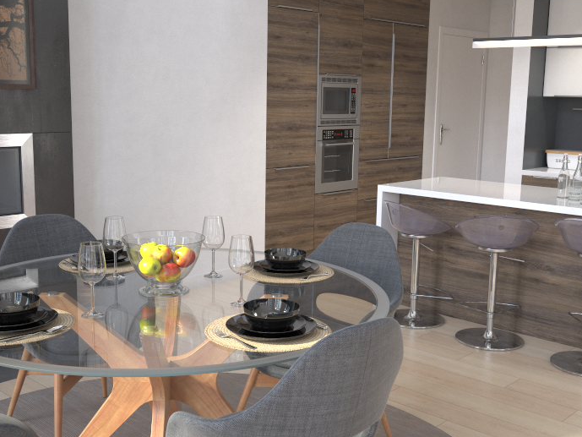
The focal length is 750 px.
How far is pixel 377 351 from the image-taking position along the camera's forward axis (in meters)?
1.86

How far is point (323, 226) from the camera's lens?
257 inches

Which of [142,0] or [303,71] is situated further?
[303,71]

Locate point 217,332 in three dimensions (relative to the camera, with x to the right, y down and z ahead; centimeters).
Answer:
(-21, 32, 210)

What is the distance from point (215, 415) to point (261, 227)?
3447 mm

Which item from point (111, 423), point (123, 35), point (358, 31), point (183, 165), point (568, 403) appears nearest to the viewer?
point (111, 423)

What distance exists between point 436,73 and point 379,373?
19.9ft

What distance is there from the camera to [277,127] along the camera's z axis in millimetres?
5959

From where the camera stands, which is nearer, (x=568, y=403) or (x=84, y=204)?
(x=568, y=403)

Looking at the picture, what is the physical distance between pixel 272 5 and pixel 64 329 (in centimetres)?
417

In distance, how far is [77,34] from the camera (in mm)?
4569

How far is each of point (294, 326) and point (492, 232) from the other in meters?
2.41

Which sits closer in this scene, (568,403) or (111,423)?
(111,423)

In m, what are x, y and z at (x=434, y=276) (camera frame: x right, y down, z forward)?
(0.96, 0.39, 5.02)

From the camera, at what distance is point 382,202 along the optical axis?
500 cm

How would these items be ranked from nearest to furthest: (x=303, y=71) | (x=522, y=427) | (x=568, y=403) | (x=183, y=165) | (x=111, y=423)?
(x=111, y=423) < (x=522, y=427) < (x=568, y=403) < (x=183, y=165) < (x=303, y=71)

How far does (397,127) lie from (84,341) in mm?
5523

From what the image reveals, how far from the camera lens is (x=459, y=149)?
8.05 meters

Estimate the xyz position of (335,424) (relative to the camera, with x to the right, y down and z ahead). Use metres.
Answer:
(0.11, 0.51, 1.86)

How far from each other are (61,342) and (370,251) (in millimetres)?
1515

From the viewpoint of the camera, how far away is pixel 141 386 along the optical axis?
8.36 feet

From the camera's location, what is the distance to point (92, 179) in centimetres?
477

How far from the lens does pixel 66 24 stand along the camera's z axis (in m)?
4.16
